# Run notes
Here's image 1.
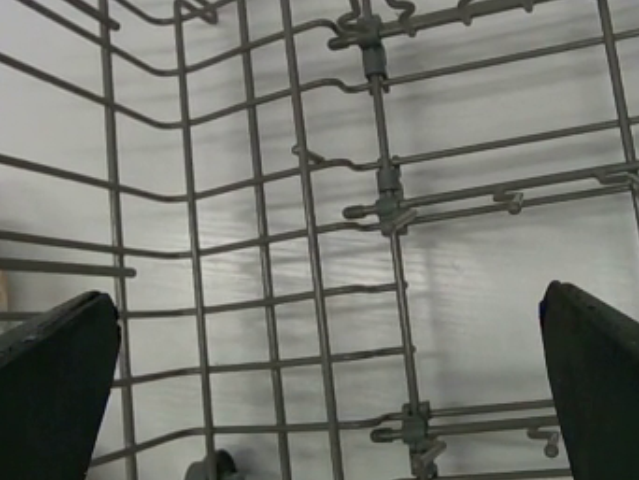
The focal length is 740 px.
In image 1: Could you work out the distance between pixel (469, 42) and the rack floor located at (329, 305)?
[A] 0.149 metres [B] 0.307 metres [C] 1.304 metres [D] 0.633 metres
A
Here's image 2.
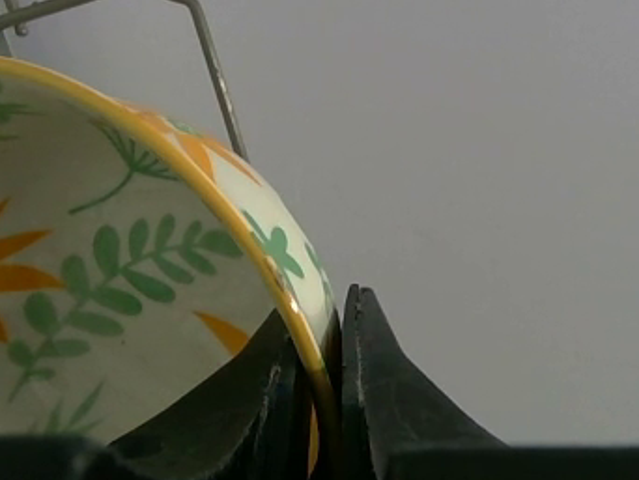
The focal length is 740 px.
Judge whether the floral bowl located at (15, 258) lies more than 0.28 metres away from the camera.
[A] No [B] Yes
A
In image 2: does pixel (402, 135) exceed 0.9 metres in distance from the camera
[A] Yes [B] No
B
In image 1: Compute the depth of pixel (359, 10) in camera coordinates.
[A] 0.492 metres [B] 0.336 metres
B
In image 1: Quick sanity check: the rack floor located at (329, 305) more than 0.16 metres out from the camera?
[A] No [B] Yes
B
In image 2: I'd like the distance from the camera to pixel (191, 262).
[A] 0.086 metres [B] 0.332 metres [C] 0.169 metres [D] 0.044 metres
C
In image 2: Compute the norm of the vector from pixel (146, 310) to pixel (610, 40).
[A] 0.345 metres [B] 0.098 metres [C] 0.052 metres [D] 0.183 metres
A
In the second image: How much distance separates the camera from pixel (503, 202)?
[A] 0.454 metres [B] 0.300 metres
A
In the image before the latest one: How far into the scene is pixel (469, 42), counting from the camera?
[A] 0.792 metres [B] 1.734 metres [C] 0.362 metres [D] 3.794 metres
C
